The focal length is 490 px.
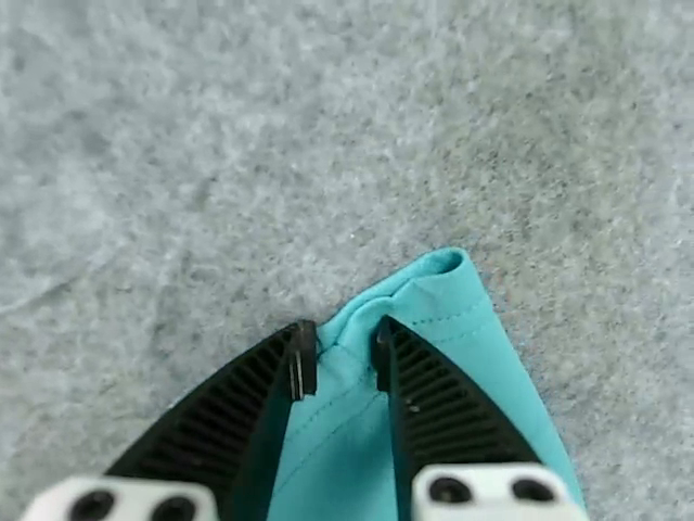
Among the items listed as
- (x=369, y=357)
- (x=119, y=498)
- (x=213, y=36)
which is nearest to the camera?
(x=119, y=498)

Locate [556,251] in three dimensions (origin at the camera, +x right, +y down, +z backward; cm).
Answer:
(5.9, -0.1, -13.1)

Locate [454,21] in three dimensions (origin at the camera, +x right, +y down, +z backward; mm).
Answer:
(26, -51, -108)

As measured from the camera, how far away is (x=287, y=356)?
4.61 inches

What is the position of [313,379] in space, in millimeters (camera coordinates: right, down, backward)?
(-5, 30, -120)

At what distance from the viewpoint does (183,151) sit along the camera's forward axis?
10.4 centimetres

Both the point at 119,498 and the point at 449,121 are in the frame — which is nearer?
the point at 119,498

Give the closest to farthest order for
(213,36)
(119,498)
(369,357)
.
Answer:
(119,498)
(213,36)
(369,357)

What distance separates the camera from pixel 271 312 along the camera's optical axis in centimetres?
11.9

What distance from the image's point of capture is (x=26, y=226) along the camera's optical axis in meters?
0.102

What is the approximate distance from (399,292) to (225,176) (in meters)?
0.051

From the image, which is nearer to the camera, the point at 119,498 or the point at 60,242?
the point at 119,498

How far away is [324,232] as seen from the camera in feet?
0.381

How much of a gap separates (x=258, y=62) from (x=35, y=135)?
0.046 m

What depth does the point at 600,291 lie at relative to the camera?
138 millimetres

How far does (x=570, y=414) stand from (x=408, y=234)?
80 millimetres

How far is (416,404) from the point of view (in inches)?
3.83

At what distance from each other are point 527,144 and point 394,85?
0.121 feet

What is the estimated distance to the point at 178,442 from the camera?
88 millimetres

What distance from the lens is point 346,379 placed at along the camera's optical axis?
131 mm

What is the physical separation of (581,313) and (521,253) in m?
0.028

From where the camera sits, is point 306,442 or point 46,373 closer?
point 46,373

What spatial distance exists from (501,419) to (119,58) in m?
0.100
